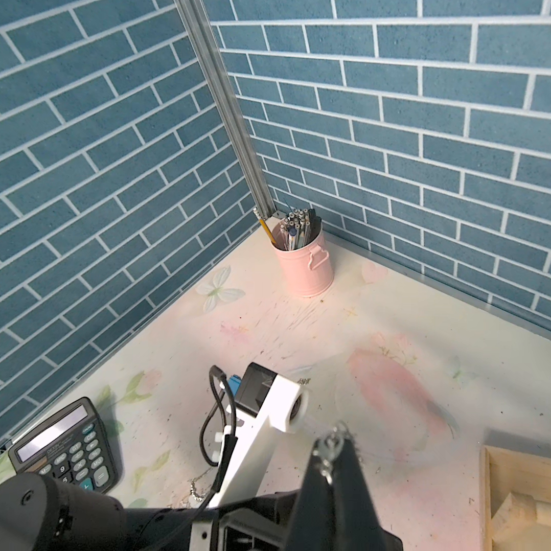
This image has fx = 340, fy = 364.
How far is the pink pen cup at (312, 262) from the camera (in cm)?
59.7
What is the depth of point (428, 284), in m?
0.63
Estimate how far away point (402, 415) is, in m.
0.48
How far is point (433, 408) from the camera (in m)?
0.48
